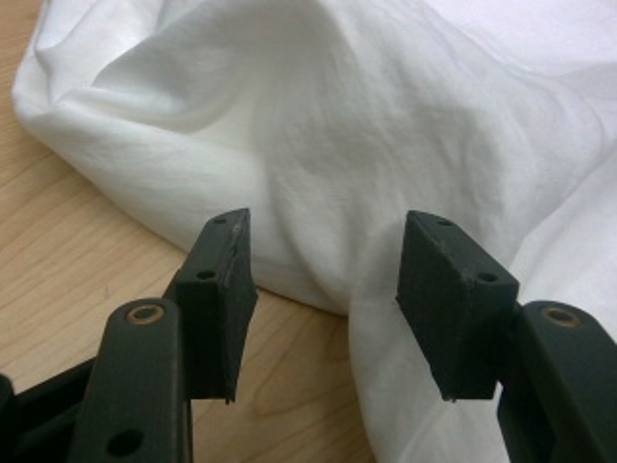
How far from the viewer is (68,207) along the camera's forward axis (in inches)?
6.05

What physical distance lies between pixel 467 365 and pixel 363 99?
64 mm

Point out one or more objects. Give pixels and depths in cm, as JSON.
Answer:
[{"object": "cloth", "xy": [363, 124], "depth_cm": 11.5}]

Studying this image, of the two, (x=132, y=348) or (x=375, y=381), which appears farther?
(x=375, y=381)

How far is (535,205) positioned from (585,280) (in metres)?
0.076

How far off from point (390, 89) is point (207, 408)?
0.104 m

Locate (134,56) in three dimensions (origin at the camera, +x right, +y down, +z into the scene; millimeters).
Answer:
(-57, -57, 133)

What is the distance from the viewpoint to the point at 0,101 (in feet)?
0.580

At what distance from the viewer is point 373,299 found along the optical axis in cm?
11.5

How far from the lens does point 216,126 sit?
0.147 m

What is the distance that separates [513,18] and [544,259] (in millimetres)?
158

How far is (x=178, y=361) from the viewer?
0.059 metres

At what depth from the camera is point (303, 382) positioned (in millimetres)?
133

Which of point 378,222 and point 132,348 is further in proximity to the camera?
point 378,222

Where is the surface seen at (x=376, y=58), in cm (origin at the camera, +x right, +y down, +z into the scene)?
(1.6, -4.1, 9.9)

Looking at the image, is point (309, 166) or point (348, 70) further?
point (309, 166)

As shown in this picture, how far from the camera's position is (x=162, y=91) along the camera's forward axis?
0.472 ft

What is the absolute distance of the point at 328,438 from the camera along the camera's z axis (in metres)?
0.126
